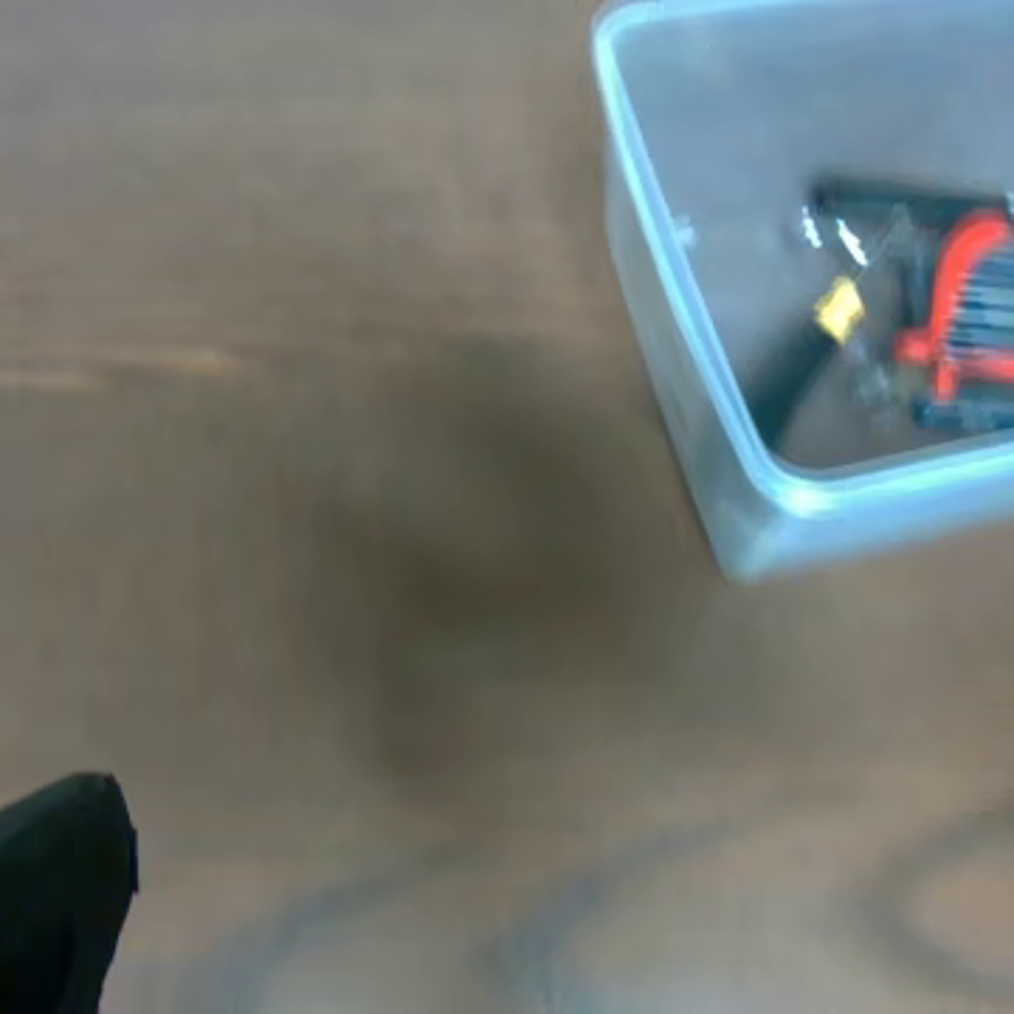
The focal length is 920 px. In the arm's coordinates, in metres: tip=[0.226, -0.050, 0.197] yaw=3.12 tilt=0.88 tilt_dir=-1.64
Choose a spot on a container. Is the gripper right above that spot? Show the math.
Container: at (973, 94)
Where the gripper would land: (534, 889)
Gap right in the image ≈ 0.194 m
Gap up in the image ≈ 0.342 m
Image right, in the arm's axes = (cos(yaw), sin(yaw)) = (cos(3.12), sin(3.12)) = (-1.000, 0.022)
Image up, in the arm's axes = (-sin(yaw), cos(yaw)) = (-0.022, -1.000)
Move = gap right × image right + gap up × image up = 0.194 × (-1.000, 0.022) + 0.342 × (-0.022, -1.000) = (-0.202, -0.338) m
Target = tip + move = (0.226, -0.050) + (-0.202, -0.338) = (0.024, -0.388) m
Length of the move = √((-0.202)² + (-0.338)²) = 0.394 m
Lined up (within 0.02 m)? 0.394 ≥ 0.02, so no
